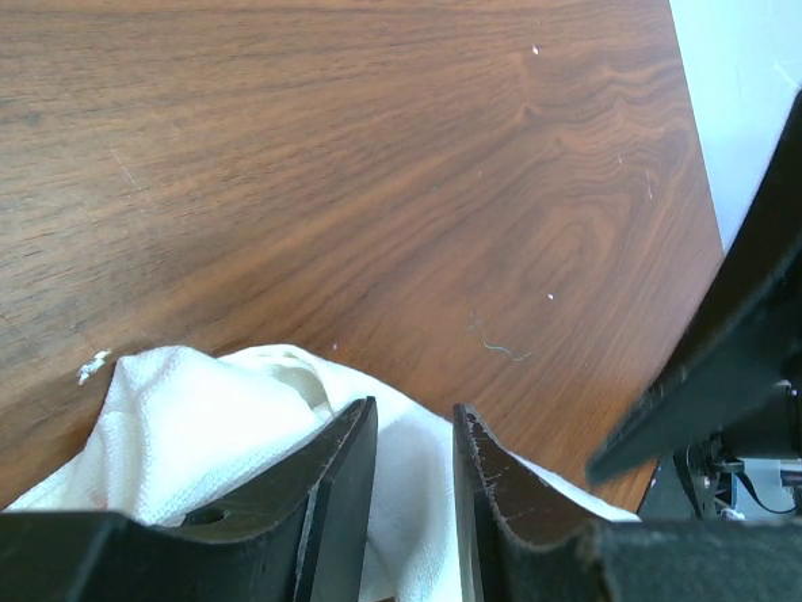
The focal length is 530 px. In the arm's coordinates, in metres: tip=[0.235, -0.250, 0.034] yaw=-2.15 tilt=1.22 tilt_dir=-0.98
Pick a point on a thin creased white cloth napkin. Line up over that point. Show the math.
Thin creased white cloth napkin: pixel (191, 423)
Spot straight below the gripper: (382, 418)
Gap right in the image ~ -0.058 m
Gap up in the image ~ -0.003 m
Image right, in the arm's axes = (cos(yaw), sin(yaw)) = (cos(-2.15), sin(-2.15)) = (-0.547, -0.837)
Image up, in the arm's axes = (-sin(yaw), cos(yaw)) = (0.837, -0.547)
Move = gap right * image right + gap up * image up = -0.058 * (-0.547, -0.837) + (-0.003) * (0.837, -0.547) = (0.029, 0.050) m
Goal = tip + move = (0.235, -0.250) + (0.029, 0.050) = (0.264, -0.200) m
Distance to move = sqrt(0.029**2 + 0.050**2) = 0.058 m
Lined up before moving (within 0.02 m)? 0.058 >= 0.02, so no
